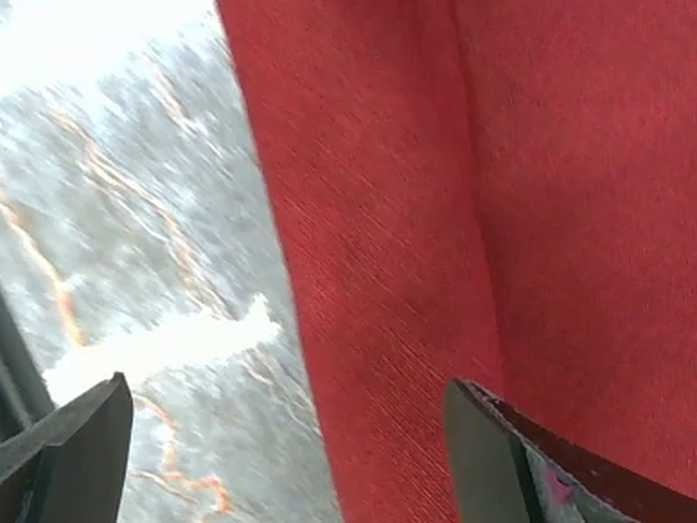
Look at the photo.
Need depth of the napkin at (586, 189) from the camera. Use a full sentence. -> The distance between the lens and the napkin at (586, 189) is 20.8 cm.
Need depth of the point at (550, 13) from the camera. Use a full sentence. -> The distance between the lens and the point at (550, 13) is 19.8 cm.
Need depth of the point at (169, 205) from the camera. Use a full sentence. -> The distance between the lens and the point at (169, 205) is 20.9 cm.
